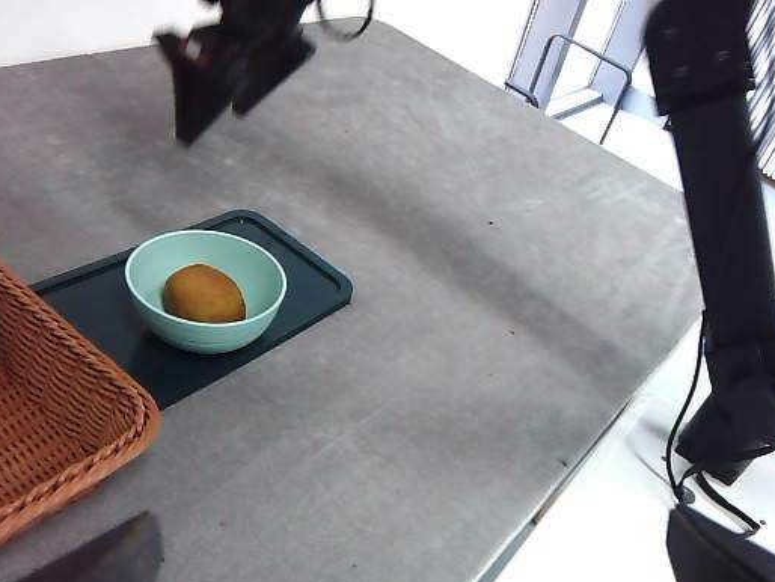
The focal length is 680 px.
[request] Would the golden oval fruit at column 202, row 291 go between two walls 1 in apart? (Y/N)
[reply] N.
